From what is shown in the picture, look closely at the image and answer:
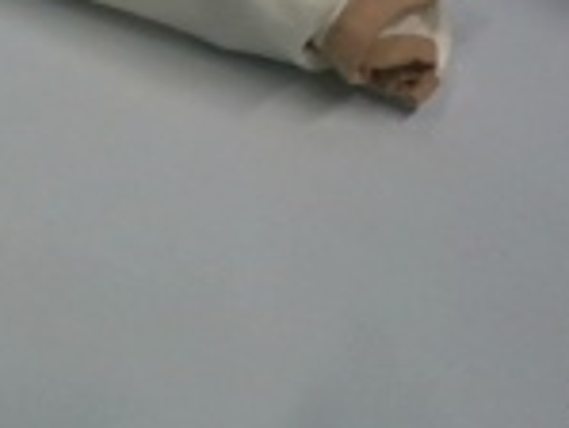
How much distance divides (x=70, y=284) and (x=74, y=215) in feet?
0.067

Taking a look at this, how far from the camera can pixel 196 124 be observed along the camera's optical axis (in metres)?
0.217

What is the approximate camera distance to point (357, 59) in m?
0.227

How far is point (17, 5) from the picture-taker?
0.238 meters

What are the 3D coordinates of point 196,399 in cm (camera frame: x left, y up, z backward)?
(1.7, -3.5, -15.5)

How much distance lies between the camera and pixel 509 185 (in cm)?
23.2

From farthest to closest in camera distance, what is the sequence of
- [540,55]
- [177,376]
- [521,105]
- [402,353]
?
[540,55] > [521,105] > [402,353] > [177,376]

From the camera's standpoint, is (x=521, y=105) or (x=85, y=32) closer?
(x=85, y=32)

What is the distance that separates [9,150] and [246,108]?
6.7 cm

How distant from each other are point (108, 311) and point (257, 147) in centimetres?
7.0

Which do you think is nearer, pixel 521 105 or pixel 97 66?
pixel 97 66

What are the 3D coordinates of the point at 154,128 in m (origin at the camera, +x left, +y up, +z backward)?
(0.034, 0.022, -0.211)

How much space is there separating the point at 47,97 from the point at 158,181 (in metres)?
0.041

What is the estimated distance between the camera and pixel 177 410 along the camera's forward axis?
5.98 inches

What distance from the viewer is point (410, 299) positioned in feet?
0.623

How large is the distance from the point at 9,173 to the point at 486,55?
0.544ft

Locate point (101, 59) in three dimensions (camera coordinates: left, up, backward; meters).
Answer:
(0.051, 0.044, -0.228)

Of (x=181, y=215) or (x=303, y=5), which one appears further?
(x=303, y=5)

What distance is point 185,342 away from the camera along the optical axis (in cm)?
16.4

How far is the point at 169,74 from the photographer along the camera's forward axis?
0.757ft

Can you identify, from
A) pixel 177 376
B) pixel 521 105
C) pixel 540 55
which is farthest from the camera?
pixel 540 55

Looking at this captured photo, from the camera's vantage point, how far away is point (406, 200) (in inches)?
8.52

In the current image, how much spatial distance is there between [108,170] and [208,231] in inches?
1.14
